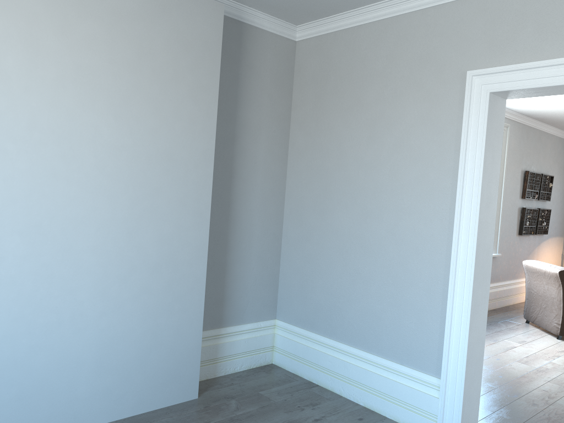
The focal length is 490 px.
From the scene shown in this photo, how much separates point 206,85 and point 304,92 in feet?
3.39

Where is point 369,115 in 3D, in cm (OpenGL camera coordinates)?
(61, 65, -342)

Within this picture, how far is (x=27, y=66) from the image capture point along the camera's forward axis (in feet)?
7.96

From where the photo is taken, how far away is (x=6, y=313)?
8.02 ft

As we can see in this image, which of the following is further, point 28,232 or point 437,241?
point 437,241

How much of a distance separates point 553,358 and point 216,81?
4.11 m

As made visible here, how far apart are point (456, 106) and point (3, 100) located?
2470 mm

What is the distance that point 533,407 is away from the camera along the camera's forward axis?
11.5ft

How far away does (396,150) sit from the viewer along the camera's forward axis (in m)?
3.25

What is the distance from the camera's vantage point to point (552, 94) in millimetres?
2718

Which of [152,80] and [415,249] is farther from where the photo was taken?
[415,249]

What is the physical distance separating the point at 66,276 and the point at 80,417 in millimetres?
816

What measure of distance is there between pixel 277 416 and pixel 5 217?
1.97 metres

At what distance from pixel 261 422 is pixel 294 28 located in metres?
2.90

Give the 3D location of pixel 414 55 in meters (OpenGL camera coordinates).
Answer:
(0.86, 0.99, -3.17)

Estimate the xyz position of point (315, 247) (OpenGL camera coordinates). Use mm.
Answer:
(257, -303, -3770)

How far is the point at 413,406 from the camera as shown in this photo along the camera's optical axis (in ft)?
10.0

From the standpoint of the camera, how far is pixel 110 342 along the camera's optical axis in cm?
282

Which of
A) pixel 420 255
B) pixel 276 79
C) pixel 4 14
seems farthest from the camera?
pixel 276 79

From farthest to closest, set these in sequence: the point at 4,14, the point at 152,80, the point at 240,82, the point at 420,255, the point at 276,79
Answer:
the point at 276,79 > the point at 240,82 > the point at 420,255 > the point at 152,80 > the point at 4,14

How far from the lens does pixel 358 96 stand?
11.5 ft

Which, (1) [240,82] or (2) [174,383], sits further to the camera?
(1) [240,82]

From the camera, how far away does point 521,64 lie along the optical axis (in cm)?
263
